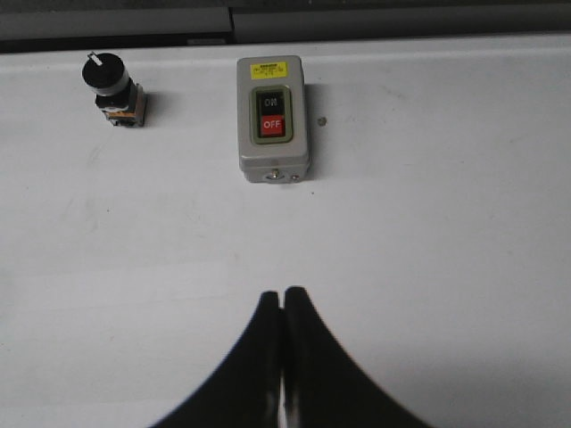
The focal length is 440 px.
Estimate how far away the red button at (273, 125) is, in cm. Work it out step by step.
Real span ≈ 1.8 cm
Opposite edges: (260, 125), (283, 125)
Apparent span = 283 − 260 = 23 px
Distance = focal length × real span ÷ apparent span = 440 × 1.8 ÷ 23 = 34.4 cm
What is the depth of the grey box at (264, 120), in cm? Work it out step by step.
Real span ≈ 5.5 cm
Opposite edges: (238, 122), (305, 117)
Apparent span = √((305 − 238)² + (122 − 117)²) = 67 px
Distance = focal length × real span ÷ apparent span = 440 × 5.5 ÷ 67 = 36.1 cm
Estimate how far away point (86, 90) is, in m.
0.434
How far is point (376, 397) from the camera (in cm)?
6.7
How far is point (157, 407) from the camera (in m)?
0.332
